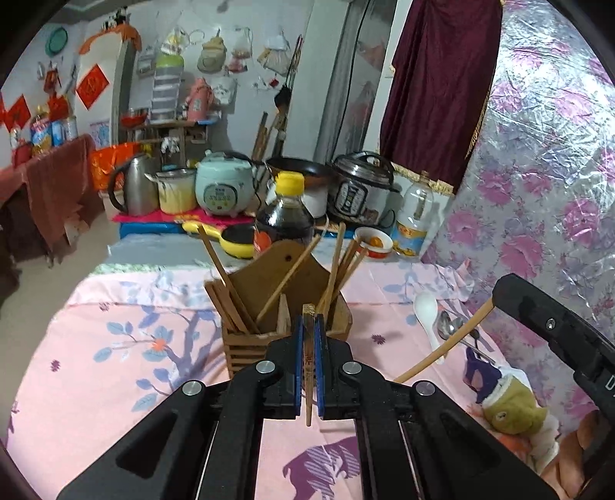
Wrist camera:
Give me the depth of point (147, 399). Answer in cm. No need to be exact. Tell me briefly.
22 cm or so.

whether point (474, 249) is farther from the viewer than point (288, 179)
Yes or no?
Yes.

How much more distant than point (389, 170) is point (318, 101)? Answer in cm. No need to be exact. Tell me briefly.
Around 92 cm, I think.

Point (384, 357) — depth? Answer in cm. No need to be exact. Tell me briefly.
It's roughly 37 cm from the lens.

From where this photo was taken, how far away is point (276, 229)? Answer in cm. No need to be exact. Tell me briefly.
27 cm from the camera.

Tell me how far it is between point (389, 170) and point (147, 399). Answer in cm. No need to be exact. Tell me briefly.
Best guess: 96 cm.

